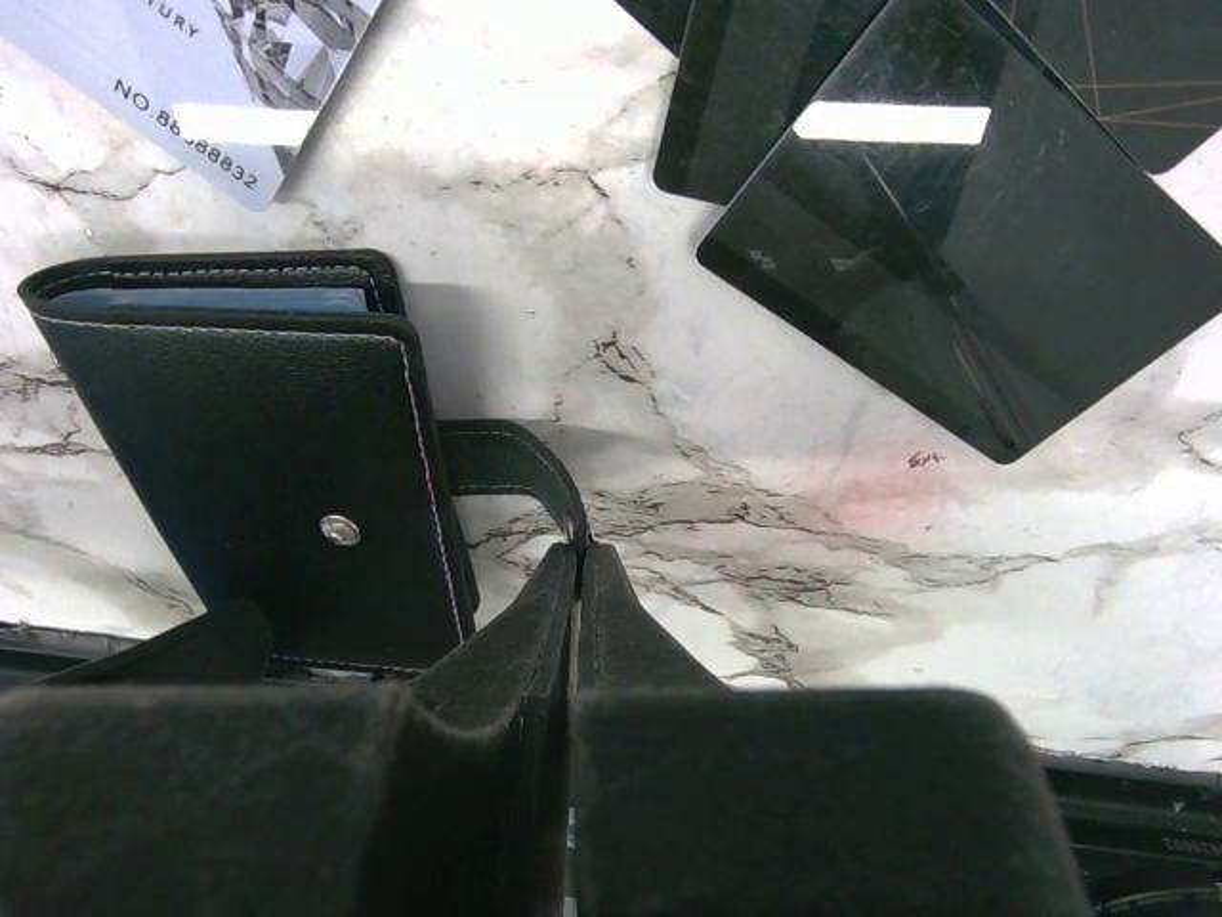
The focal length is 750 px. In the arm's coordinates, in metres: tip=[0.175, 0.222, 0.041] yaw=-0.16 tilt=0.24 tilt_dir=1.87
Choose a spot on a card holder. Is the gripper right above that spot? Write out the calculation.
Card holder: at (252, 386)
Spot straight below the gripper: (603, 469)
Gap right in the image ~ -0.064 m
Gap up in the image ~ 0.031 m
Image right, in the arm's axes = (cos(yaw), sin(yaw)) = (cos(-0.16), sin(-0.16)) = (0.987, -0.159)
Image up, in the arm's axes = (-sin(yaw), cos(yaw)) = (0.159, 0.987)
Move = gap right * image right + gap up * image up = -0.064 * (0.987, -0.159) + 0.031 * (0.159, 0.987) = (-0.058, 0.041) m
New position = tip + move = (0.175, 0.222) + (-0.058, 0.041) = (0.117, 0.263) m
Distance to move = sqrt((-0.058)**2 + 0.041**2) = 0.071 m
Lined up (within 0.02 m)? 0.071 >= 0.02, so no
